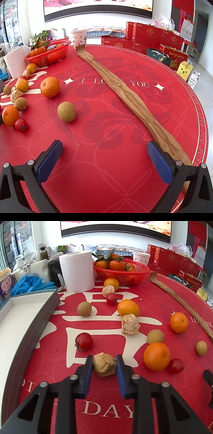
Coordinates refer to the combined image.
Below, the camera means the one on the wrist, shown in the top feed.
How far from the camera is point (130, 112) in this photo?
0.478 feet

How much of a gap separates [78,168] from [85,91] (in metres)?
0.13

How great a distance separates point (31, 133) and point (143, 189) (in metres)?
0.17

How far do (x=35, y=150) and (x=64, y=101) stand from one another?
9.2 centimetres

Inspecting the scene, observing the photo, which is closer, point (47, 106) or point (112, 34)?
point (47, 106)

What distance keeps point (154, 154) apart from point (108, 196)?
0.07 m

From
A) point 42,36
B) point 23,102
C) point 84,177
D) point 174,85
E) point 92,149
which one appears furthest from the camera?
point 42,36

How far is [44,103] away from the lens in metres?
0.16

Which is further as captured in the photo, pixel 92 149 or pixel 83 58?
pixel 83 58

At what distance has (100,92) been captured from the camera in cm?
17.3

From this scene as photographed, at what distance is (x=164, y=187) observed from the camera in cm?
7.3

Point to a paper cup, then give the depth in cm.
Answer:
[79,39], 32.6 cm

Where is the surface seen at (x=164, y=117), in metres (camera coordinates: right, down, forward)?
(0.092, 0.016, 0.140)

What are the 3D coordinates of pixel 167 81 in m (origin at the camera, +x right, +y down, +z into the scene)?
(0.147, -0.061, 0.209)

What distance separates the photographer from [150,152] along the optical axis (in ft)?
0.32

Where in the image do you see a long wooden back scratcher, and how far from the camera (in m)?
(129, 98), 0.153 m

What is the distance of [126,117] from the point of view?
0.458 ft

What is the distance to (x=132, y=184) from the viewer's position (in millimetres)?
81

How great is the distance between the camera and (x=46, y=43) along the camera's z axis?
0.814 feet

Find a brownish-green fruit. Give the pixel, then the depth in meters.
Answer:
(66,112), 0.122 meters
